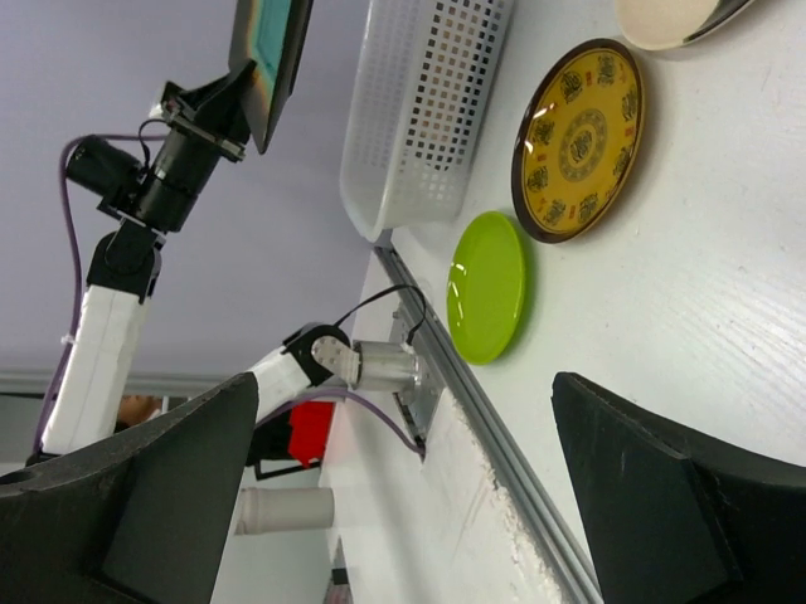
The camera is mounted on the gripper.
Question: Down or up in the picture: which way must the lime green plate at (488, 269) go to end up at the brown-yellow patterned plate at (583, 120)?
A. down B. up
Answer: B

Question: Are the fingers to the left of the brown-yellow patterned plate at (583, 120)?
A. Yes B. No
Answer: A

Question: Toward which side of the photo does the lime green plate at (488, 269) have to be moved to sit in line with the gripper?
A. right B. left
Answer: B

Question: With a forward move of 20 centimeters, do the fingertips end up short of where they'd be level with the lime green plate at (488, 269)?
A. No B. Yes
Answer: B

